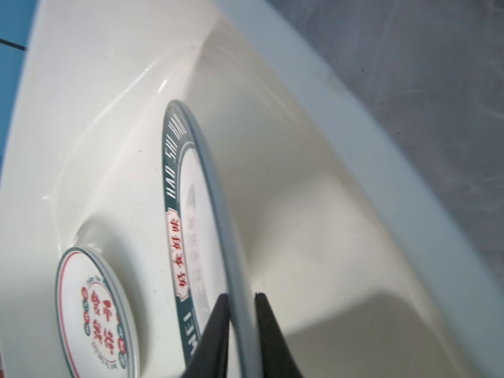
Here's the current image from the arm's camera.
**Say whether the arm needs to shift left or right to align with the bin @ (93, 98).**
left

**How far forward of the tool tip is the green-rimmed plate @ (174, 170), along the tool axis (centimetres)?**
9.3

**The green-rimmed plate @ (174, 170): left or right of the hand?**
left

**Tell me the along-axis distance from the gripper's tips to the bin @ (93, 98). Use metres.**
0.115

